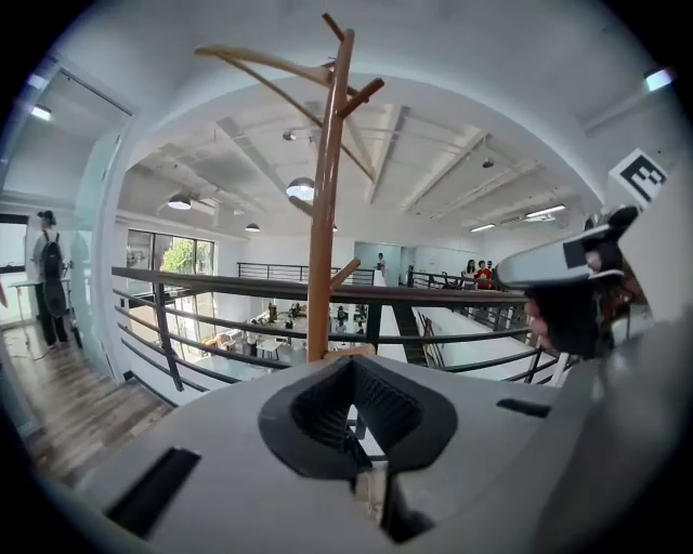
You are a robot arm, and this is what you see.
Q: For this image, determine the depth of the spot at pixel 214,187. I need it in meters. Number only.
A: 3.42
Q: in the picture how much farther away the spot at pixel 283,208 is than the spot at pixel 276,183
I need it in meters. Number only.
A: 1.58
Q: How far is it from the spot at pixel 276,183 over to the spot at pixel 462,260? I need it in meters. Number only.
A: 7.11
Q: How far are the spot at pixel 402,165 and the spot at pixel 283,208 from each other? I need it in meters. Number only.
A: 4.29
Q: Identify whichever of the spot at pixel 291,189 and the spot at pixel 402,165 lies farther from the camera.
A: spot at pixel 402,165
